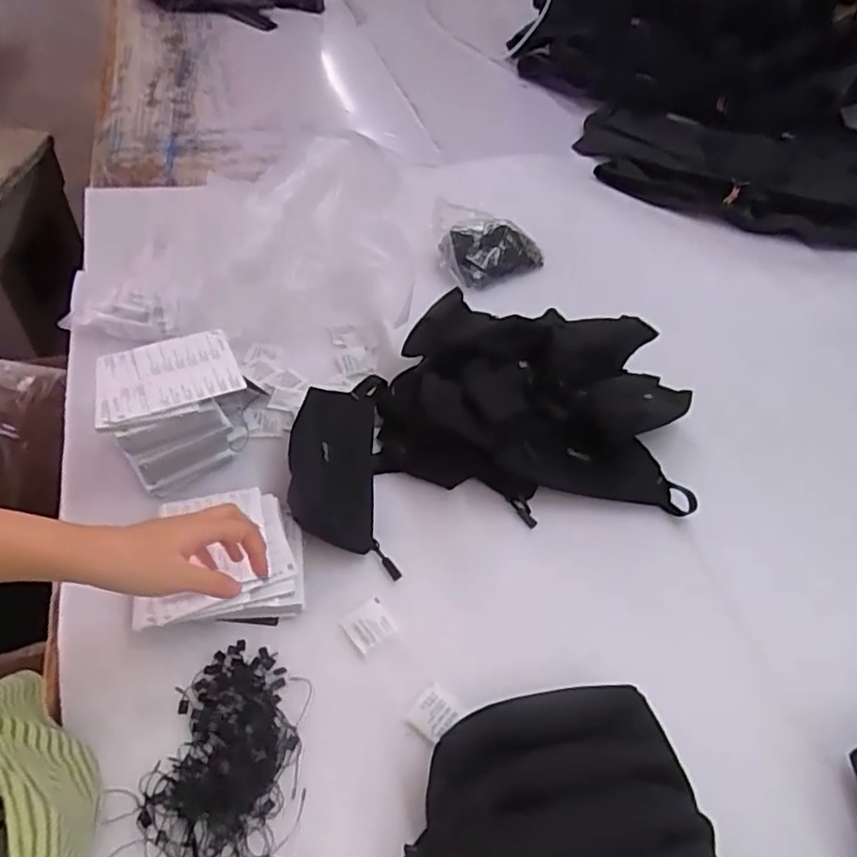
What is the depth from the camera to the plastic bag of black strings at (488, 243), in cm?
94.3
